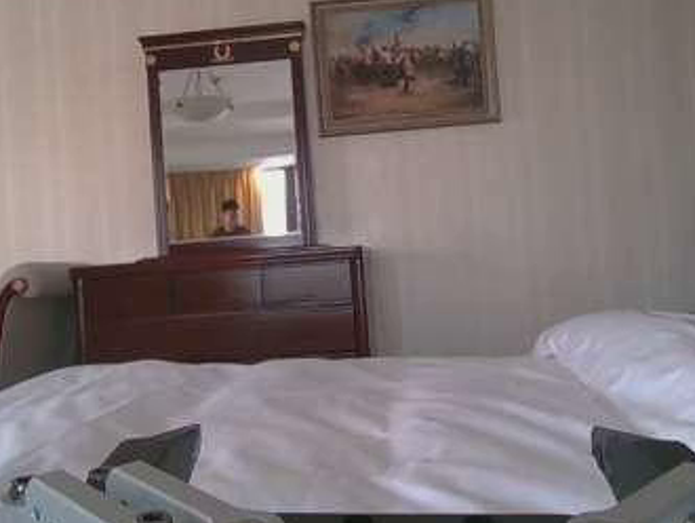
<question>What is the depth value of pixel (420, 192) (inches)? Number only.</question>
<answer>140.2</answer>
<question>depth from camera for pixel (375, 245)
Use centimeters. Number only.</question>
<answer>357.1</answer>
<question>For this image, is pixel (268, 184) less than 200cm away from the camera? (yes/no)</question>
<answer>No</answer>
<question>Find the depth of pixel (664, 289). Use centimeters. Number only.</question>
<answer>346.6</answer>
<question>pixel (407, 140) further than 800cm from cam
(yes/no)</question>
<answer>No</answer>
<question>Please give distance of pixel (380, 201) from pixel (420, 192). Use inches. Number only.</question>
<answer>6.9</answer>
